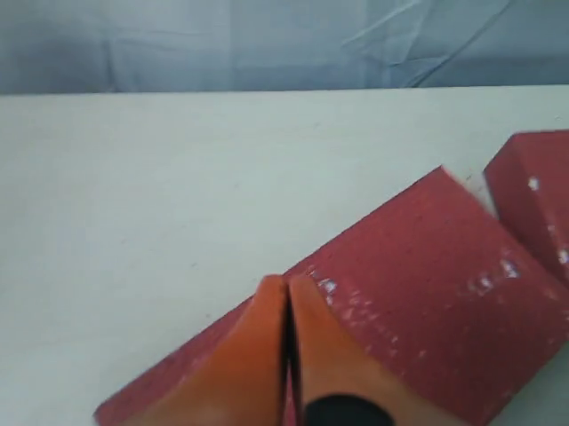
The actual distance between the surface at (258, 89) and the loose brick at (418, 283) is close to 240 millimeters.
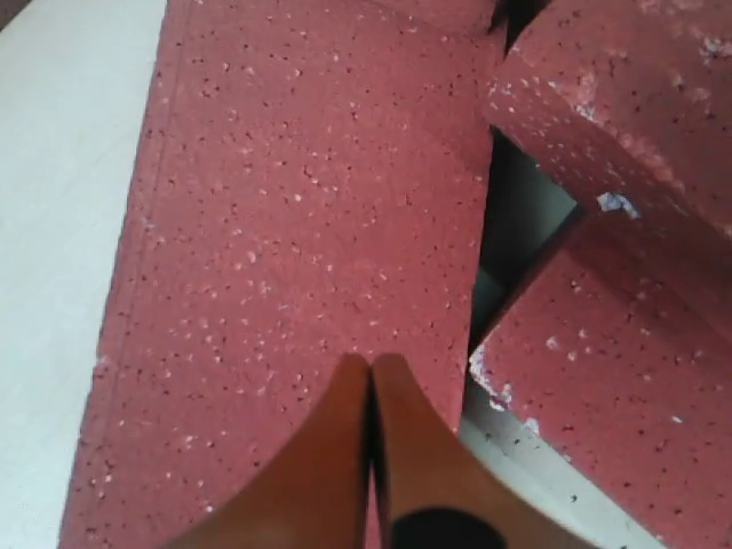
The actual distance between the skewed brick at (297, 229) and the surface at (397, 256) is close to 34 millimeters.
